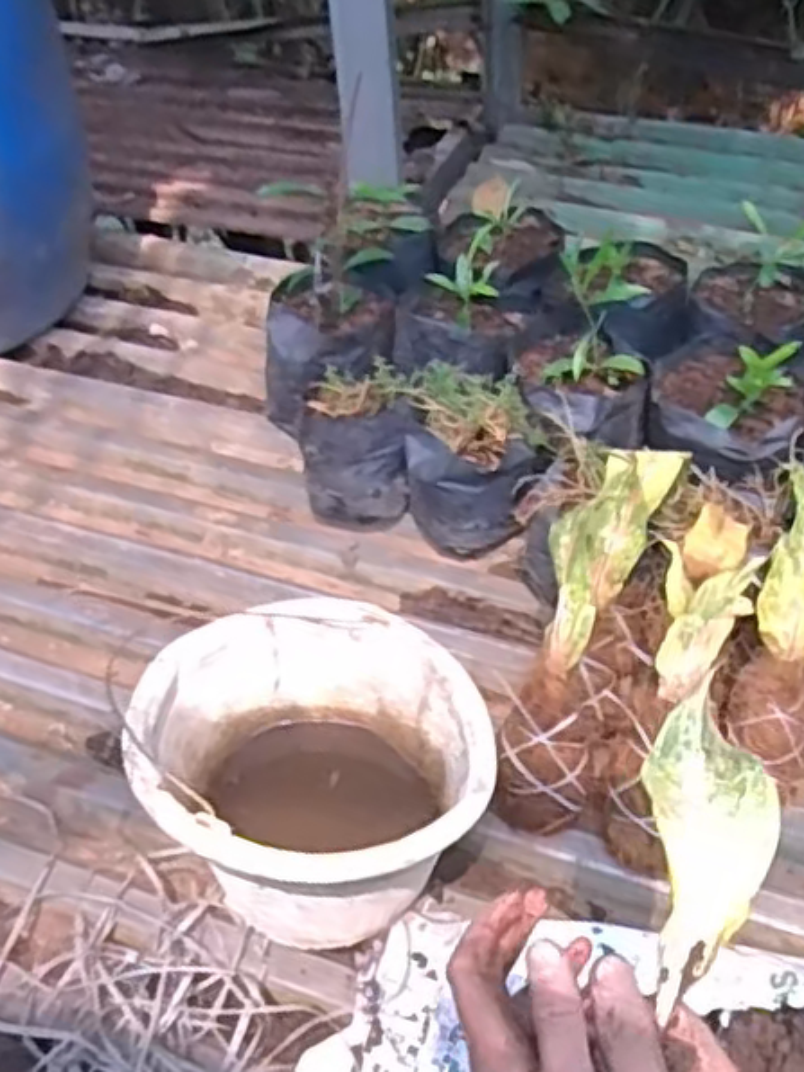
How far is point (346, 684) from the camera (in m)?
0.700
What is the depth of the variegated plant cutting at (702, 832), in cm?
48.9
